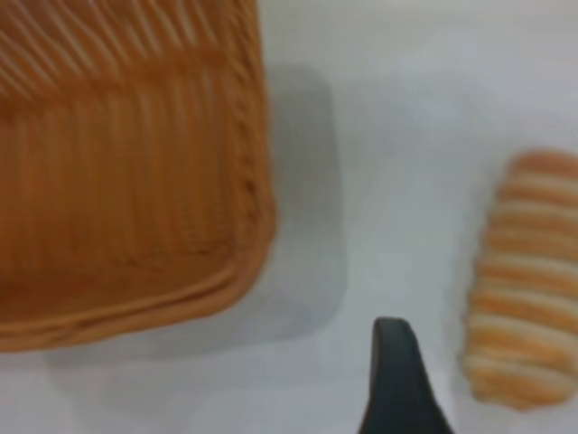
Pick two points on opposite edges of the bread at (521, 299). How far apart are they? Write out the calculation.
Actual size ≈ 12.9 cm
Opposite edges: (521, 157), (521, 410)
Apparent size = 410 − 157 = 253 px
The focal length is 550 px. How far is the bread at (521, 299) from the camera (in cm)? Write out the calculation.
Depth = focal length × actual size ÷ apparent size = 550 × 12.9 ÷ 253 = 28.0 cm
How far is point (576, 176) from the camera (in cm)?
28.3
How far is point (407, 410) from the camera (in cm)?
8.8
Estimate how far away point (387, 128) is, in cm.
35.9
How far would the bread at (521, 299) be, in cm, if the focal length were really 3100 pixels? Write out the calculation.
Depth = focal length × actual size ÷ apparent size = 3100 × 12.9 ÷ 253 = 158.1 cm
